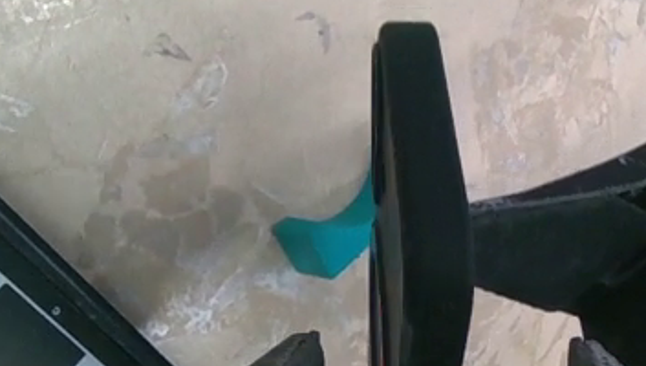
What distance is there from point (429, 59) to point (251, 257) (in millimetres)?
195

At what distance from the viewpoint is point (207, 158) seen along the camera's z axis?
322 mm

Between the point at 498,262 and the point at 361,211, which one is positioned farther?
the point at 361,211

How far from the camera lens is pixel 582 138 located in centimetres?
47.9

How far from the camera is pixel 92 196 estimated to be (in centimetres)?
29.6

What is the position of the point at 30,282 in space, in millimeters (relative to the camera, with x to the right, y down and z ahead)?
(-88, 31, 264)

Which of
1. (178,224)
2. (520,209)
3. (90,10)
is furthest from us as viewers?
(178,224)

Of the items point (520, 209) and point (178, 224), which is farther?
point (178, 224)

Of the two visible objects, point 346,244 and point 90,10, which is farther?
point 346,244

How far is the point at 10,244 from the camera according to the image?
0.260m

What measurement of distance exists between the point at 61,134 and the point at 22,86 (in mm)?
19

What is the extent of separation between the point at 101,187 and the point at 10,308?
0.179 ft

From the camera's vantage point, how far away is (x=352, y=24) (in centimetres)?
36.2

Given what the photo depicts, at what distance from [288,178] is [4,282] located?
0.122 metres

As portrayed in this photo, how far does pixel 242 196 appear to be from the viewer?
33.3 centimetres

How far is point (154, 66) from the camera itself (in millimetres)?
308

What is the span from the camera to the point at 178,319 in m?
0.318

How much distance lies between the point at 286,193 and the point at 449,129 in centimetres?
20.3

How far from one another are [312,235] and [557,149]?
0.204 metres

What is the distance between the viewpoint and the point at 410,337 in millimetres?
140

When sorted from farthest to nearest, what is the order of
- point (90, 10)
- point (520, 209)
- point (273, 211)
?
point (273, 211), point (90, 10), point (520, 209)

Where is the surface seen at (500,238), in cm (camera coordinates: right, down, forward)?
(5.2, 1.6, 22.4)

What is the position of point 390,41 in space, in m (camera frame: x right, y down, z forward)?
(0.014, -0.028, 0.159)
